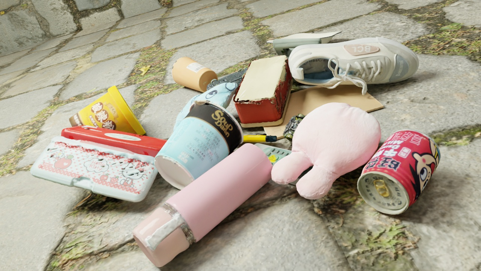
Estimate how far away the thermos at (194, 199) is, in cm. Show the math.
Opposite edges: (142, 250), (267, 157)
Real size across the view: about 20.4 cm
Size in the image = sqrt((267 - 142)^2 + (250 - 157)^2) = 156 px
Focal length: about 340 px
Distance = focal length * real size / size in the image = 340 * 20.4 / 156 = 44.5 cm
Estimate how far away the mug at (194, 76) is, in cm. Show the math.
Opposite edges: (173, 64), (209, 83)
Real size across the view: about 10.6 cm
Size in the image = sqrt((209 - 173)^2 + (83 - 64)^2) = 41 px
Distance = focal length * real size / size in the image = 340 * 10.6 / 41 = 87.9 cm
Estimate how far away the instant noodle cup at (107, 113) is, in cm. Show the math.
Opposite edges: (69, 120), (138, 121)
Real size across the view: about 14.6 cm
Size in the image = sqrt((138 - 69)^2 + (121 - 120)^2) = 69 px
Distance = focal length * real size / size in the image = 340 * 14.6 / 69 = 71.9 cm
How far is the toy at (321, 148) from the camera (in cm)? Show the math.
Opposite edges: (355, 107), (301, 195)
Real size across the view: about 14.2 cm
Size in the image = sqrt((355 - 301)^2 + (195 - 107)^2) = 103 px
Distance = focal length * real size / size in the image = 340 * 14.2 / 103 = 46.9 cm
